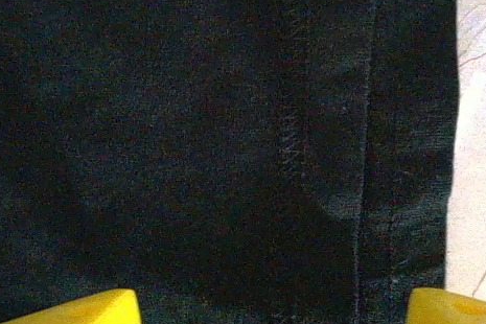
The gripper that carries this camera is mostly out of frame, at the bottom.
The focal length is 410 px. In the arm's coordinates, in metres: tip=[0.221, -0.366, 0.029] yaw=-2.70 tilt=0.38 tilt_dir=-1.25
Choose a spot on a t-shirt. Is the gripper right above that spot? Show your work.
T-shirt: at (151, 93)
Going straight down, the gripper lands at: (271, 296)
Offset right in the image: about -0.028 m
Offset up in the image: about 0.050 m
Image right, in the arm's axes = (cos(yaw), sin(yaw)) = (cos(-2.70), sin(-2.70)) = (-0.904, -0.427)
Image up, in the arm's axes = (-sin(yaw), cos(yaw)) = (0.427, -0.904)
Move = offset right * image right + offset up * image up = -0.028 * (-0.904, -0.427) + 0.050 * (0.427, -0.904) = (0.047, -0.033) m
Target = tip + move = (0.221, -0.366) + (0.047, -0.033) = (0.268, -0.399) m
Distance to move = sqrt(0.047^2 + (-0.033)^2) = 0.057 m
Lined up (within 0.02 m)? 0.057 >= 0.02, so no
